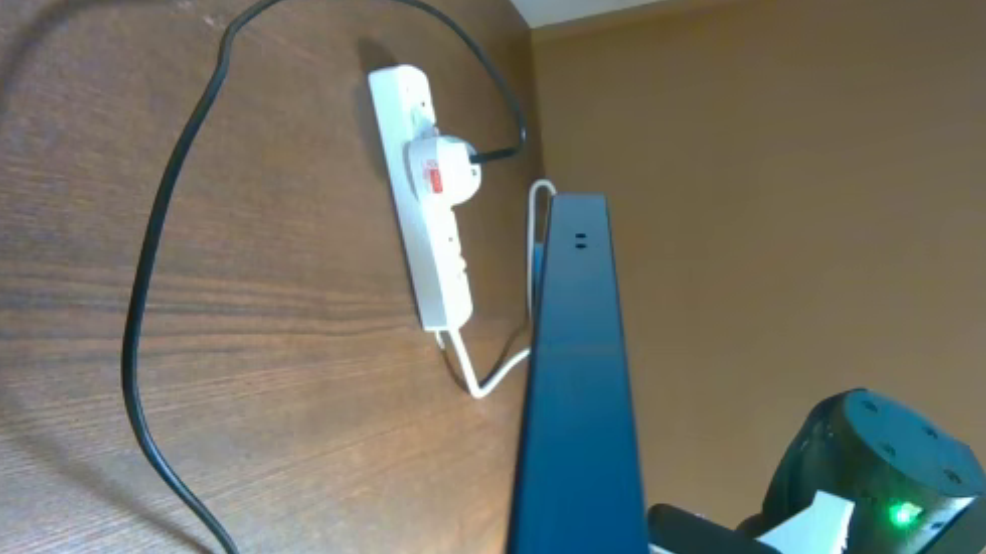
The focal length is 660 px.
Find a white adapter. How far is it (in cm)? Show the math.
Location: (433, 172)
Edge pixels: (410, 67), (467, 319)
Apparent span = sqrt((467 - 410)**2 + (319 - 67)**2) = 258 px
Actual span ~ 20.2 cm
Distance = focal length * actual span / apparent span = 660 * 20.2 / 258 = 51.7 cm
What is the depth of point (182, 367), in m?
0.301
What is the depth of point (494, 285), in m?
0.707
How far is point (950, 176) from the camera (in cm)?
82.5
